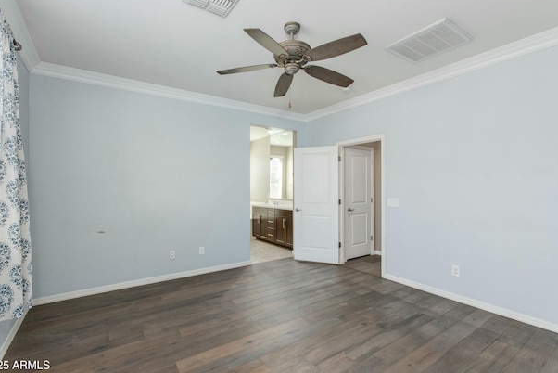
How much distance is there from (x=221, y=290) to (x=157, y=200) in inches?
60.3

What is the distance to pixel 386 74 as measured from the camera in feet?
11.4

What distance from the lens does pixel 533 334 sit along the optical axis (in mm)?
2515

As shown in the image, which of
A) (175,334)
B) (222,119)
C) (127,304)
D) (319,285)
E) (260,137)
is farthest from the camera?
(260,137)

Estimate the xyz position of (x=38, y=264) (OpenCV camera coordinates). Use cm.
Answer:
(-274, 89, 318)

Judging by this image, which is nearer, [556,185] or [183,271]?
[556,185]

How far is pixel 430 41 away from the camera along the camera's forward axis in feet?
8.82

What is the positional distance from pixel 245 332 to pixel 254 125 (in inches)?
133

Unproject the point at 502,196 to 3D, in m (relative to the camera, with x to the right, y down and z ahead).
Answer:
(2.34, 0.10, 2.90)

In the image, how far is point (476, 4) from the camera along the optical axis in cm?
215

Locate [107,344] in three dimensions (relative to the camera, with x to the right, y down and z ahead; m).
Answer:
(-1.46, 1.35, 2.38)

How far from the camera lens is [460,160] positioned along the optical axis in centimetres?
324

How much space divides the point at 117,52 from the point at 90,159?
4.49 ft

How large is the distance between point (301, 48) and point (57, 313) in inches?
142

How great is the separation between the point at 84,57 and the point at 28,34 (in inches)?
19.1

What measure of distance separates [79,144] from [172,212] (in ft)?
4.67

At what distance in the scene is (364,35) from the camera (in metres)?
2.60

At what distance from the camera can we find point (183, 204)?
4.12 metres

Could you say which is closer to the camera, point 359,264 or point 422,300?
point 422,300

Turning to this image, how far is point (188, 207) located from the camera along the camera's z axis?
416 centimetres

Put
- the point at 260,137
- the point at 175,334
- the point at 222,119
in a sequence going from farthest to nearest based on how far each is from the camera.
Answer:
the point at 260,137 → the point at 222,119 → the point at 175,334

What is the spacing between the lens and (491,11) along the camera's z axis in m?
2.24

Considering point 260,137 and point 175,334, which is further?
point 260,137
